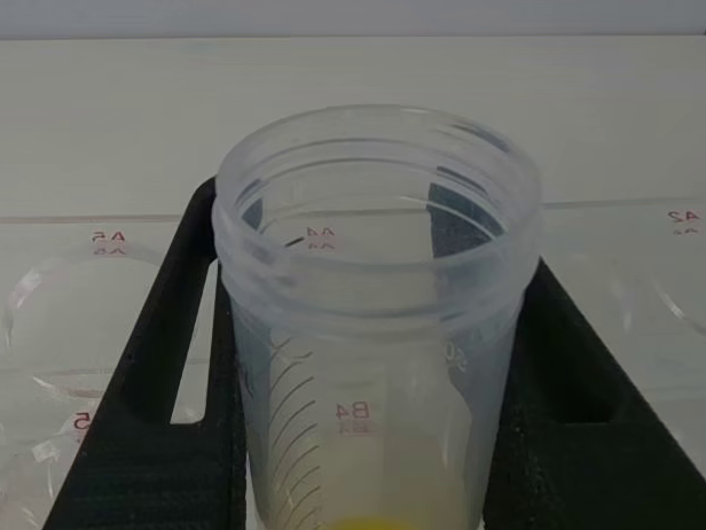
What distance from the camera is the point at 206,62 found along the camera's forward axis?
14.20 inches

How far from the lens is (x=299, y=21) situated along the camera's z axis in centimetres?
38.4

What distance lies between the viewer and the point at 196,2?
368 millimetres

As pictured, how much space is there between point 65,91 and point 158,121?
5.0 cm

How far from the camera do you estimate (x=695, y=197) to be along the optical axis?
1.072ft

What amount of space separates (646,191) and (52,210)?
250 millimetres

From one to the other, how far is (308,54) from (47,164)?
0.467 ft

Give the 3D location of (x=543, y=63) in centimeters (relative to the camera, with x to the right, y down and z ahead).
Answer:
(9.7, -10.3, 38.3)

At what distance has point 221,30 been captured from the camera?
38.2cm

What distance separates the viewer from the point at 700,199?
1.073 feet

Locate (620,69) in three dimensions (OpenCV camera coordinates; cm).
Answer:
(13.6, -10.0, 38.5)

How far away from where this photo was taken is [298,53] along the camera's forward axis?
37.1 centimetres

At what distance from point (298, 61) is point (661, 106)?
0.178 metres

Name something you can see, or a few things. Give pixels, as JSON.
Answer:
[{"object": "clear yellow-tipped test tube", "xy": [377, 332]}]

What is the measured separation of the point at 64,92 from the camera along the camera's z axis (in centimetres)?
33.6
